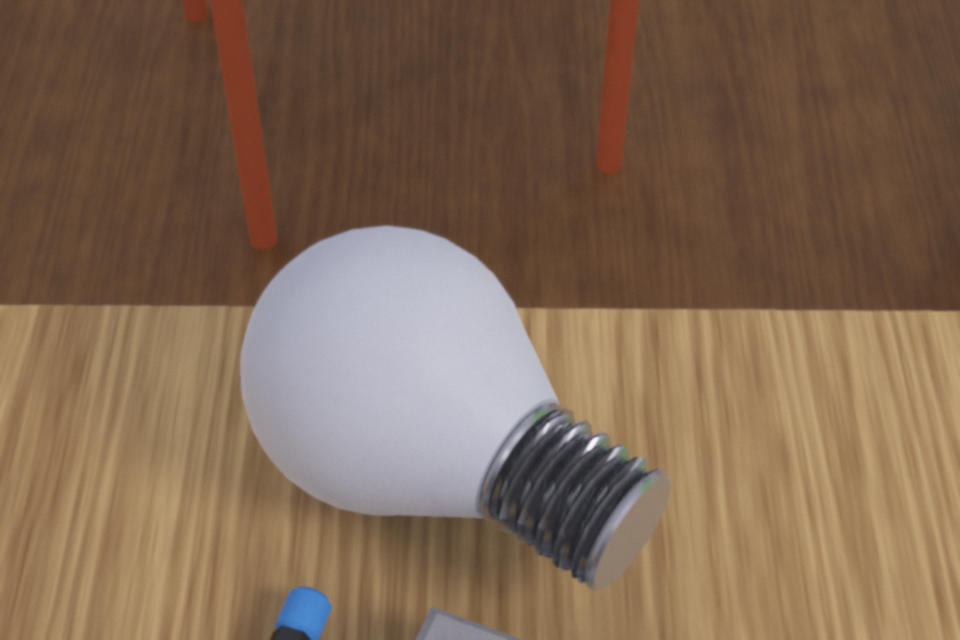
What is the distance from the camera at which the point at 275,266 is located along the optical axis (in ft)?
5.064

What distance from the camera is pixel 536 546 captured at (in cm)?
27.2

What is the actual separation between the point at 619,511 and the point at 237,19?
44.76 inches

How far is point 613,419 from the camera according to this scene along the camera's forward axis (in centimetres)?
32.3

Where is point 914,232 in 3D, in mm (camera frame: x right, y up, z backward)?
(452, 91, -1577)

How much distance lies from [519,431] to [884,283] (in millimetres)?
1324

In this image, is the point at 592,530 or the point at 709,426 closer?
the point at 592,530

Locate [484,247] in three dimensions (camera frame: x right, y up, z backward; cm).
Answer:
(0.5, 7.5, -156.1)

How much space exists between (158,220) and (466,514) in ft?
4.437

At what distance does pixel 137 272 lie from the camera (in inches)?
60.53

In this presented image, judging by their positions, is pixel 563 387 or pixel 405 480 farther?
pixel 563 387

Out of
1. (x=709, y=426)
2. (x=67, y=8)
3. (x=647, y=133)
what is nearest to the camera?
(x=709, y=426)

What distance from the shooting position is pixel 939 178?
1.628 metres

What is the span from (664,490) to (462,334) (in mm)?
46

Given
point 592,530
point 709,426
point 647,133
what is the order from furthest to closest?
point 647,133 > point 709,426 > point 592,530

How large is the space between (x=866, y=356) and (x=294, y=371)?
0.134m

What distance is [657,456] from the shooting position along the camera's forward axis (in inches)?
12.48

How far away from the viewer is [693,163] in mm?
1641

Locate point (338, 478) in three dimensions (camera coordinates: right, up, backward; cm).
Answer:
(-2.6, -2.9, -27.7)

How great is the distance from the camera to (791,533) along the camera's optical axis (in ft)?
1.001

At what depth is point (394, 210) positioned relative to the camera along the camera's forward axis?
5.231 feet

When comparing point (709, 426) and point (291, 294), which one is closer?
point (291, 294)

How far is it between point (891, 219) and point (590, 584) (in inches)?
54.79
